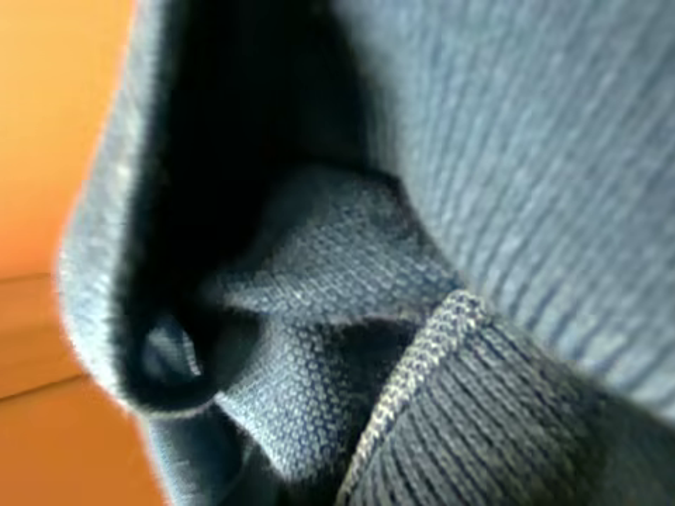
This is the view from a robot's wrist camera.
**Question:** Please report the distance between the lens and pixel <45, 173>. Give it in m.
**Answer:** around 0.369m

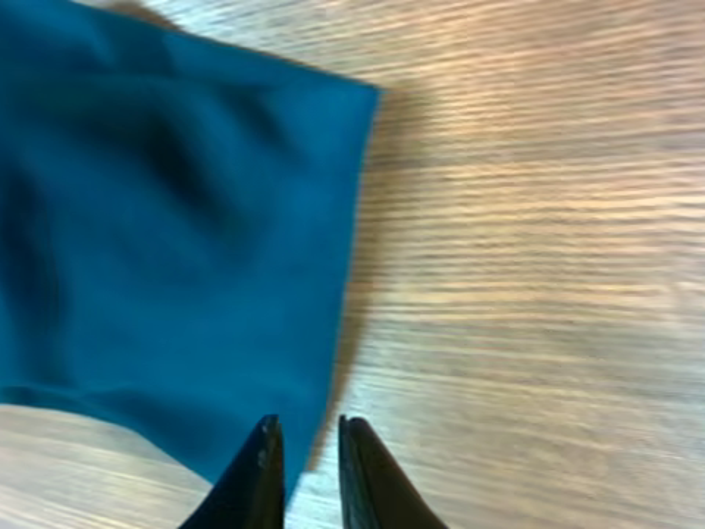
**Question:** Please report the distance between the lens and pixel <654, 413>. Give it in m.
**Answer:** around 0.150m

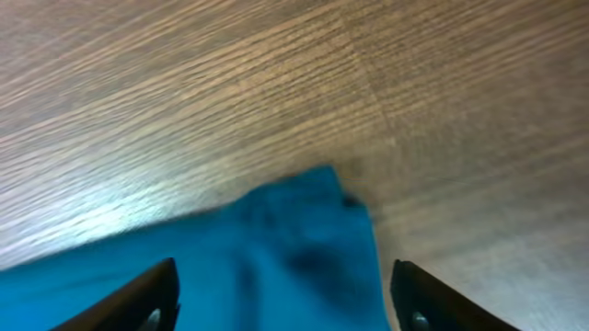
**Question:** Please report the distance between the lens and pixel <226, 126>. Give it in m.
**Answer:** around 0.136m

